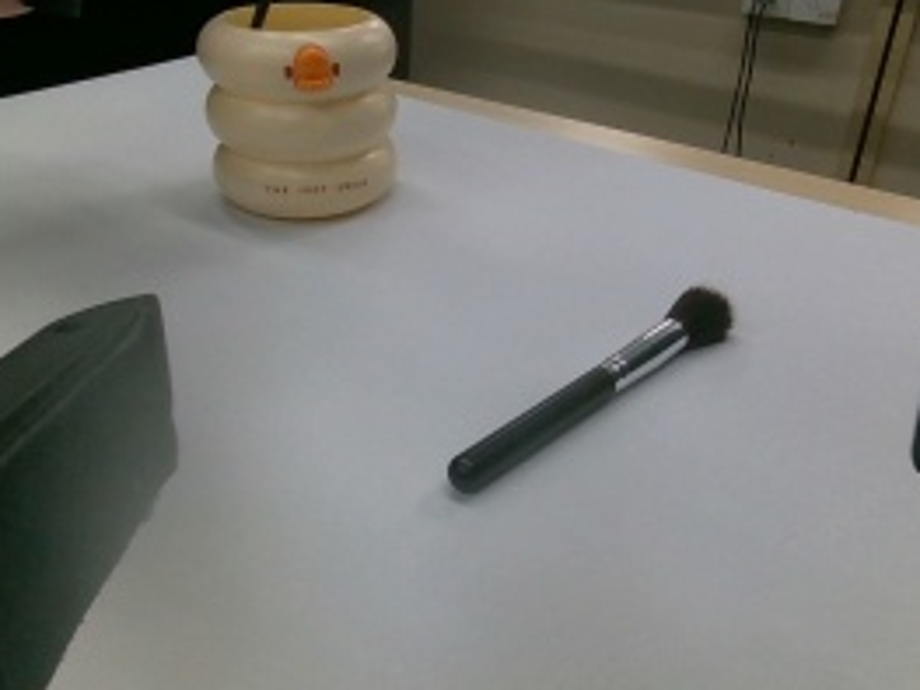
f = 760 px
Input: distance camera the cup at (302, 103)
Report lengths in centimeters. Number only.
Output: 37.2
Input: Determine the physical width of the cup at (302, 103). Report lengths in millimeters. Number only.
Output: 97
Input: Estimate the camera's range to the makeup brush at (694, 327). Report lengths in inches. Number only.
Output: 12.1
